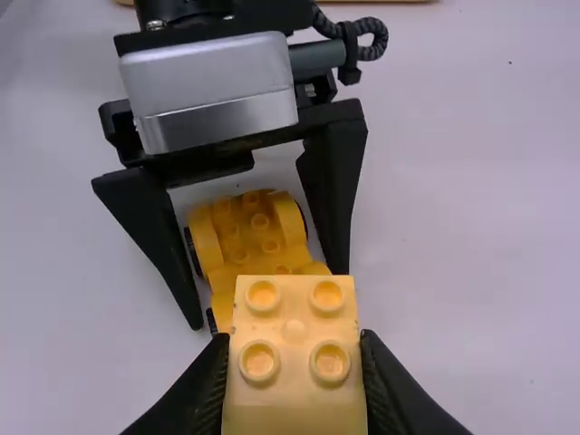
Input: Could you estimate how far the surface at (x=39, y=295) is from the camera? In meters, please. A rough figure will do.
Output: 0.18 m.
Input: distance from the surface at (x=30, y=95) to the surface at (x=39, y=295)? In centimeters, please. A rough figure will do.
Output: 18 cm.
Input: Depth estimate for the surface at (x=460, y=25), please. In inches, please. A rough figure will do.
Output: 15 in.
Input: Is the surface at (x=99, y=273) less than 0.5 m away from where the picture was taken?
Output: Yes.
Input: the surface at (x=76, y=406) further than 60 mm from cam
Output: Yes.
